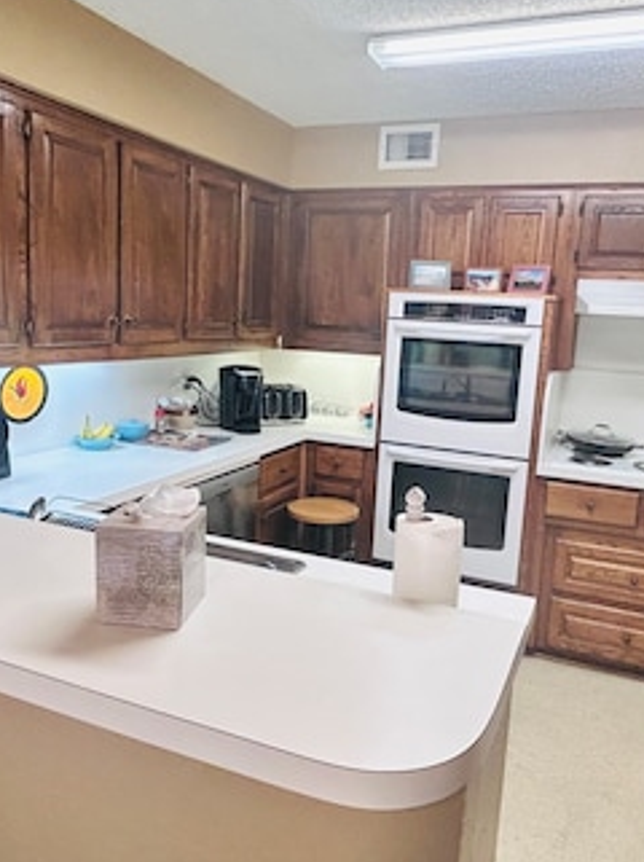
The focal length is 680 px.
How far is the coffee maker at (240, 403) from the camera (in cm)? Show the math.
Edge pixels: (240, 364), (240, 434)
Actual size: about 34.7 cm
Apparent size = 434 - 364 = 70 px
Distance from the camera = focal length * actual size / apparent size = 680 * 34.7 / 70 = 337.1 cm
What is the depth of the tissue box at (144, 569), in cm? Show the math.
Edge pixels: (150, 514), (151, 632)
Actual size: about 16.2 cm
Apparent size = sqrt((151 - 150)^2 + (632 - 514)^2) = 118 px
Distance from the camera = focal length * actual size / apparent size = 680 * 16.2 / 118 = 93.4 cm
